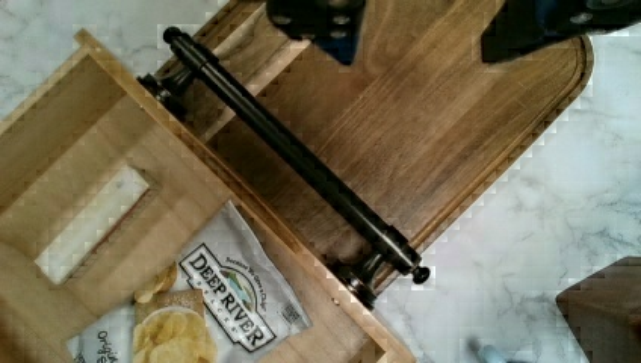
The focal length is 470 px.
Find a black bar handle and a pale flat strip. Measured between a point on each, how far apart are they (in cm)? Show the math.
Black bar handle: pixel (295, 152), depth ≈ 38.3 cm
Pale flat strip: pixel (91, 220), depth ≈ 40.0 cm
Difference in the image plane ≈ 18.5 cm
Depth difference = 40.0 - 38.3 = 1.7 cm
Total distance = sqrt(difference in the image plane^2 + depth difference^2) = sqrt(18.5^2 + 1.7^2) = 18.6 cm
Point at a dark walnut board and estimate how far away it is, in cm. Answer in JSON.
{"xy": [422, 129], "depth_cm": 45.3}
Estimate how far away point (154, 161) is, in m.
0.443
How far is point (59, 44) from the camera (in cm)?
51.1
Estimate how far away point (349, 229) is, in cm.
44.1
